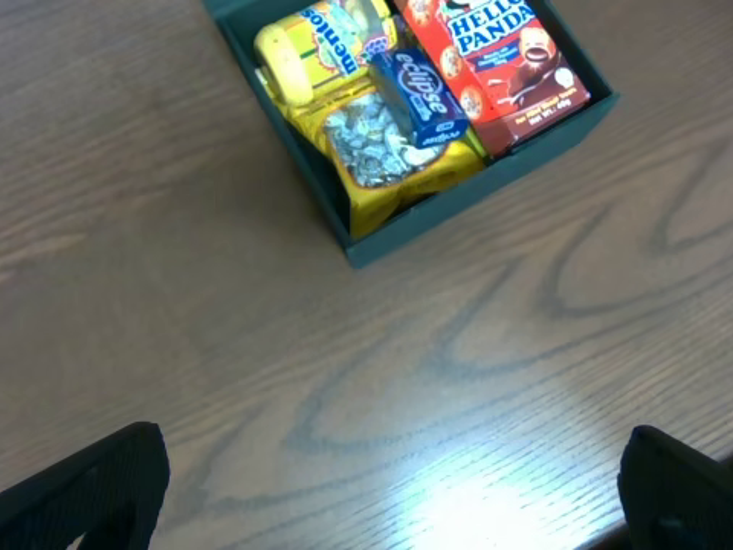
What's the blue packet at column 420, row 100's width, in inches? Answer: Something like 1.6 inches.
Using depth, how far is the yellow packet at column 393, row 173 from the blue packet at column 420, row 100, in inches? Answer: roughly 2.0 inches
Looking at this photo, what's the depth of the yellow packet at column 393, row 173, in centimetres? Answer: That's 34.3 centimetres.
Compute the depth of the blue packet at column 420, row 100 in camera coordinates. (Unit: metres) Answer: It's 0.332 metres away.
